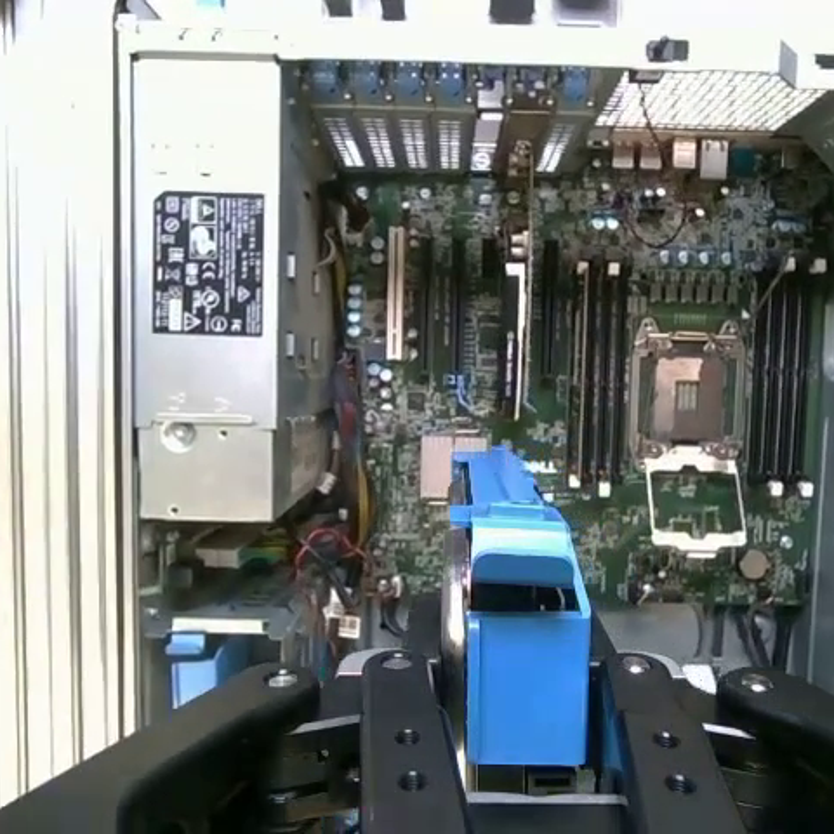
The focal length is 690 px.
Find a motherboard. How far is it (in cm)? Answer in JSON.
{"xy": [614, 322], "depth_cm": 45.4}
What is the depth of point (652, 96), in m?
0.345
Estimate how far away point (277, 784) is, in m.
0.103
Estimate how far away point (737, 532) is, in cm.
43.7
